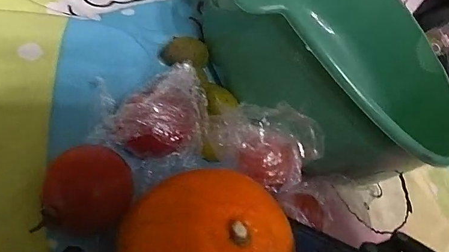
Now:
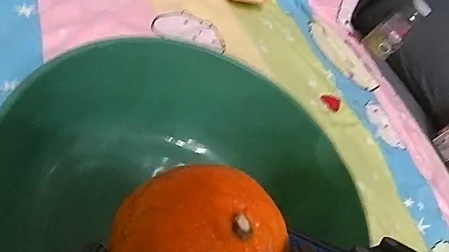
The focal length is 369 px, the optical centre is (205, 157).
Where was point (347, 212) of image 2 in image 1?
[439, 89]
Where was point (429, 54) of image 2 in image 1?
out of view
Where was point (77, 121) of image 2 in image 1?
out of view
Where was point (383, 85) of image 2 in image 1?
hidden
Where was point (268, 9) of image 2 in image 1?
out of view
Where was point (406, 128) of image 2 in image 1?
hidden
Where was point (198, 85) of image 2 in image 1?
out of view
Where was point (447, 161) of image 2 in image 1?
out of view
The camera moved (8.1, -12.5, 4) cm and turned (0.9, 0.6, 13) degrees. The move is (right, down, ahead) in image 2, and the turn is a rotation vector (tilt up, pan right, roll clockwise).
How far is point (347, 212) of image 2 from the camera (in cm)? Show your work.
In image 1: (439, 89)
Lens distortion: too large to triangulate
Depth by eye ≈ 21.1 cm
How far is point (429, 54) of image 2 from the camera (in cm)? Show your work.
In image 1: out of view, so can't triangulate
Depth by eye ≈ 62.5 cm
